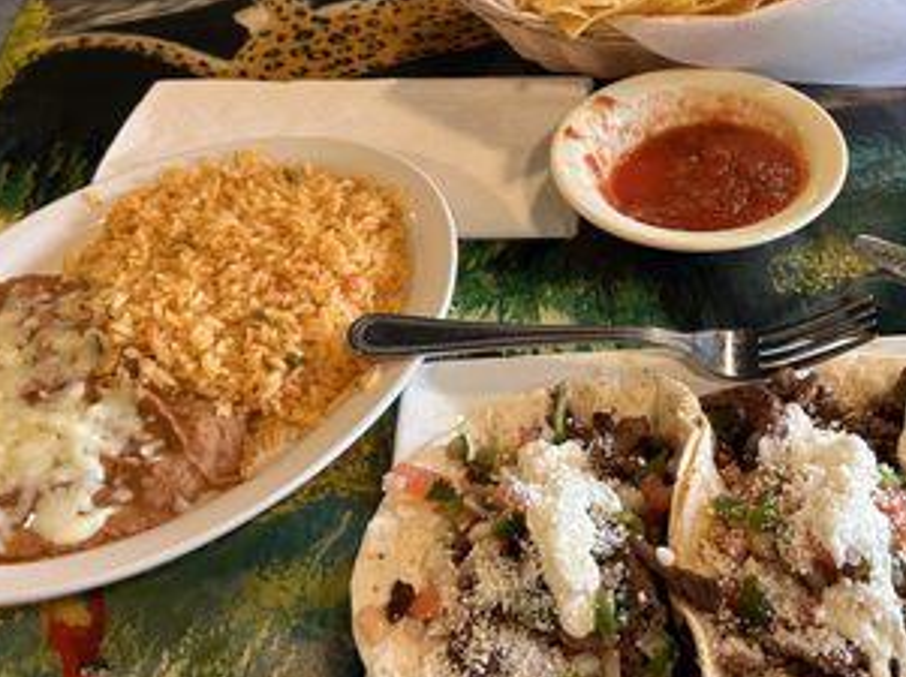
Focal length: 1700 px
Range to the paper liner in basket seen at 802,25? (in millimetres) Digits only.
724
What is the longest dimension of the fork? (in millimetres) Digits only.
194
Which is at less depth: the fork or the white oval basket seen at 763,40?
fork
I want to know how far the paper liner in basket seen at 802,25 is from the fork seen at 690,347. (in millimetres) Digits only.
170
